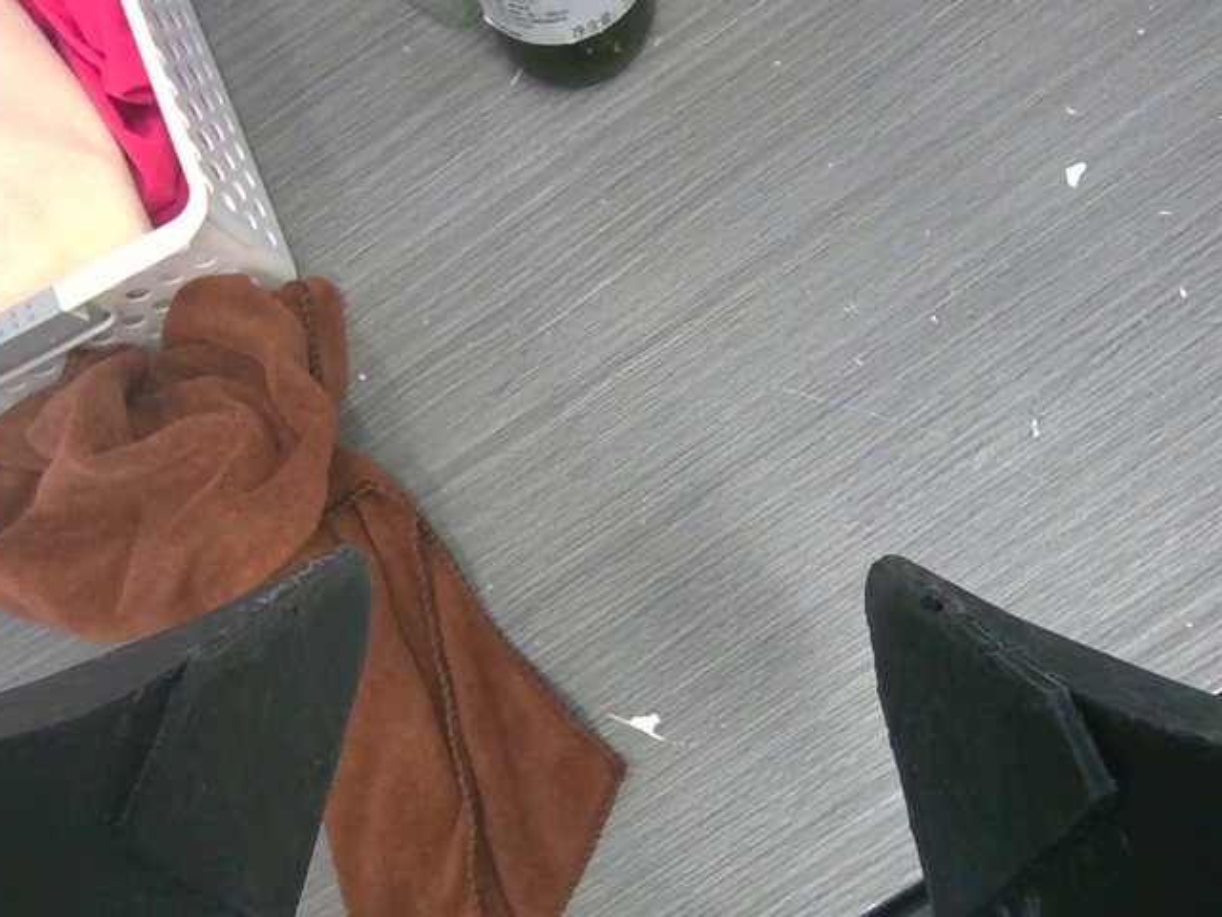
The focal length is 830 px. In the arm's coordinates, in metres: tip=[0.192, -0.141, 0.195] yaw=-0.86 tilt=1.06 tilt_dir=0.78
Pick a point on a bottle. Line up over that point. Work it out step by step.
Bottle: pixel (571, 39)
Where the gripper would land: (680, 594)
Error right in the picture ≈ -0.038 m
Error up in the picture ≈ 0.215 m
Picture right, in the arm's axes = (cos(yaw), sin(yaw)) = (cos(-0.86), sin(-0.86)) = (0.652, -0.758)
Picture up, in the arm's axes = (-sin(yaw), cos(yaw)) = (0.758, 0.652)
Move = error right × picture right + error up × picture up = -0.038 × (0.652, -0.758) + 0.215 × (0.758, 0.652) = (0.138, 0.169) m
Target = tip + move = (0.192, -0.141) + (0.138, 0.169) = (0.330, 0.028) m
Length of the move = √(0.138² + 0.169²) = 0.218 m
Lined up already (within 0.02 m)? 0.218 ≥ 0.02, so no
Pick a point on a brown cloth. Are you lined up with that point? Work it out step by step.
Brown cloth: pixel (161, 482)
Where the gripper would land: (680, 594)
Error right in the picture ≈ -0.179 m
Error up in the picture ≈ 0.037 m
Picture right, in the arm's axes = (cos(yaw), sin(yaw)) = (cos(-0.86), sin(-0.86)) = (0.652, -0.758)
Picture up, in the arm's axes = (-sin(yaw), cos(yaw)) = (0.758, 0.652)
Move = error right × picture right + error up × picture up = -0.179 × (0.652, -0.758) + 0.037 × (0.758, 0.652) = (-0.089, 0.160) m
Target = tip + move = (0.192, -0.141) + (-0.089, 0.160) = (0.103, 0.019) m
Length of the move = √((-0.089)² + 0.160²) = 0.183 m
Lined up (within 0.02 m)? 0.183 ≥ 0.02, so no
